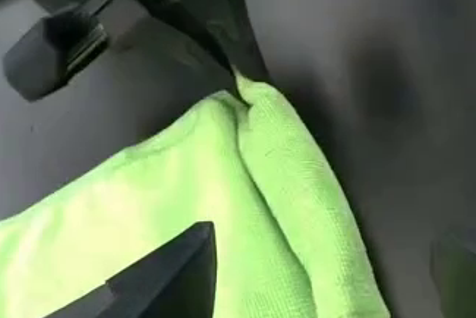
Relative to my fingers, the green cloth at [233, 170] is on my left.
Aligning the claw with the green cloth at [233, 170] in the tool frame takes 3 cm to the left and 3 cm down.
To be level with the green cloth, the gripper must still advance 13 cm.
